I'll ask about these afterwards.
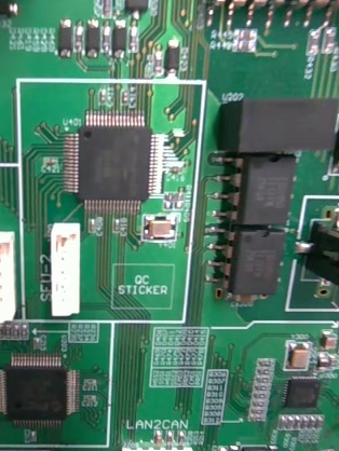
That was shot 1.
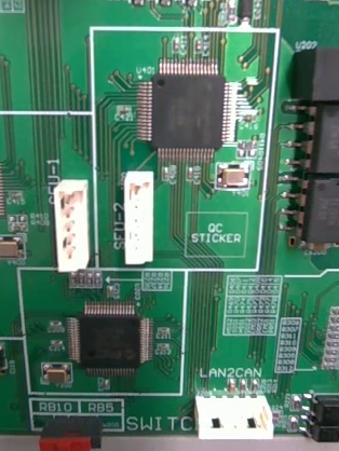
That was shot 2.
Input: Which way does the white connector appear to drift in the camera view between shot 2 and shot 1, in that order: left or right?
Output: left
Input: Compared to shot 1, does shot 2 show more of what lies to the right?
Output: no
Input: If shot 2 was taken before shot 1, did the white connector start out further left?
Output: no
